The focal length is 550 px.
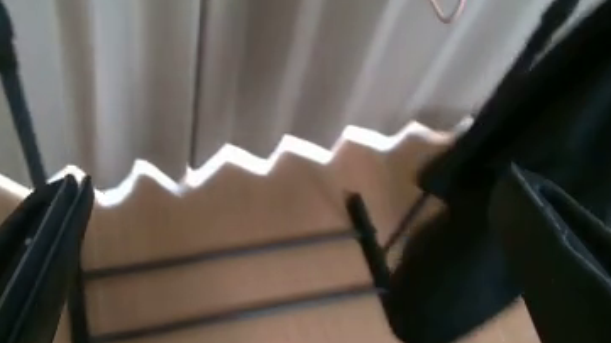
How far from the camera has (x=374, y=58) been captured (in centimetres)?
142.3

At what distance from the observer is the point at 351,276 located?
1455mm

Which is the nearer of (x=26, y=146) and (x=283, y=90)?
(x=26, y=146)

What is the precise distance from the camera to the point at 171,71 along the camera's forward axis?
1.201 meters

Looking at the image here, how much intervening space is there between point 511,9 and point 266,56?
1.965ft

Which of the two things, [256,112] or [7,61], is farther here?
[256,112]

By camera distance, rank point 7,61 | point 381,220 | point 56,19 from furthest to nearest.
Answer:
point 381,220
point 56,19
point 7,61

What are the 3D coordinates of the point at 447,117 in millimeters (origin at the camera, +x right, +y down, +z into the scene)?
(416, -158, 1708)

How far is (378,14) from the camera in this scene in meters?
1.290

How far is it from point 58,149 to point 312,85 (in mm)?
660

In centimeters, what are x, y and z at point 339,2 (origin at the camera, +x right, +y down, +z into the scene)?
(7.2, -37.2, 126.9)

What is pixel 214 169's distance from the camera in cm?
155.6

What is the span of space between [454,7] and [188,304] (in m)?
0.931

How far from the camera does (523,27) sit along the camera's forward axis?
145.3 cm

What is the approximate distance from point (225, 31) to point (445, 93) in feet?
2.333

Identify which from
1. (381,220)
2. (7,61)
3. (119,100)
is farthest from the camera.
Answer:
(381,220)

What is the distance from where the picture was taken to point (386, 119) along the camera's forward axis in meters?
1.649

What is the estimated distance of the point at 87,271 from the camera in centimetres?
128.8

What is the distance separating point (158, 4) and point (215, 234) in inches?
23.95

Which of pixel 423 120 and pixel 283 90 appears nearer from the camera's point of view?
pixel 283 90

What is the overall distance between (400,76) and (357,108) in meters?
0.144

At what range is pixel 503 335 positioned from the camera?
1.448 m

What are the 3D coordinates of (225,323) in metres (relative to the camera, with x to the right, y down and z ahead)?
(-0.190, 0.365, 1.303)
